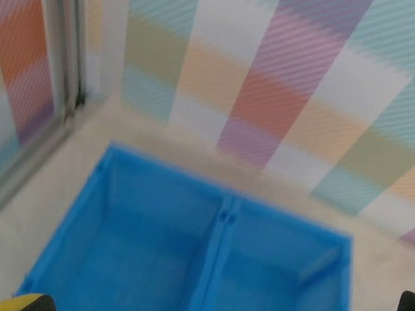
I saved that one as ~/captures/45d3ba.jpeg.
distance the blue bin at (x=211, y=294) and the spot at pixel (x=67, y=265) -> ~0.155 m
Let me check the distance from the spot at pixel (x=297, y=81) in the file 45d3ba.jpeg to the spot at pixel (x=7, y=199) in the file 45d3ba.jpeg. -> ~0.405 m
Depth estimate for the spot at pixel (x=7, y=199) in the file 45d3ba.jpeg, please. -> ~0.466 m
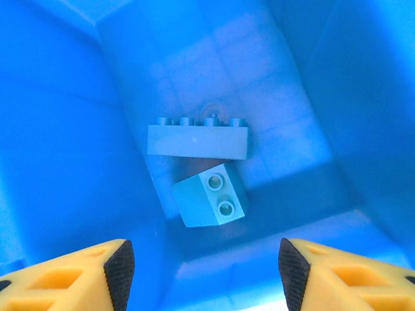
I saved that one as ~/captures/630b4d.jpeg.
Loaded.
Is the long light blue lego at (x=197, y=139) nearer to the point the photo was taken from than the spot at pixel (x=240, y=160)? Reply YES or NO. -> YES
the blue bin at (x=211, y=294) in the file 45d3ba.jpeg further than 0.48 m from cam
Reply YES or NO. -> NO
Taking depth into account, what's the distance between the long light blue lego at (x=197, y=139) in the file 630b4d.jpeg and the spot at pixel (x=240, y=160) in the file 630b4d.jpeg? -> ~0.042 m
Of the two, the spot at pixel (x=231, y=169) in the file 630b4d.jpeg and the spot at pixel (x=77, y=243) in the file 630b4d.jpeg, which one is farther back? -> The spot at pixel (x=231, y=169) in the file 630b4d.jpeg
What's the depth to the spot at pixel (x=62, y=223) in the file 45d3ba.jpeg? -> ~0.331 m
